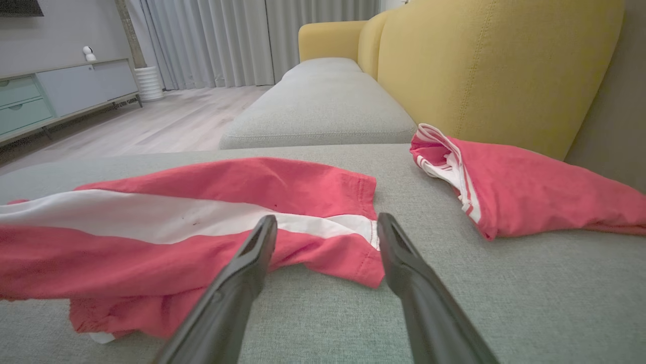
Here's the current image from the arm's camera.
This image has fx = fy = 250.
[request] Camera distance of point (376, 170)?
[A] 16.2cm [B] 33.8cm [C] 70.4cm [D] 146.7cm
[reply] B
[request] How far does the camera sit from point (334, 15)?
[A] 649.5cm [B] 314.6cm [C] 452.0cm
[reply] B
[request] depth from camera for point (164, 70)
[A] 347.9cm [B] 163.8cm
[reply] A
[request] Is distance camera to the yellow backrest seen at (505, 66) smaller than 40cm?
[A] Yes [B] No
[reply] B
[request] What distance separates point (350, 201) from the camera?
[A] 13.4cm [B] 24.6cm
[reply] B
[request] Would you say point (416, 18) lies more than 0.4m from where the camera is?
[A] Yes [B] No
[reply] A
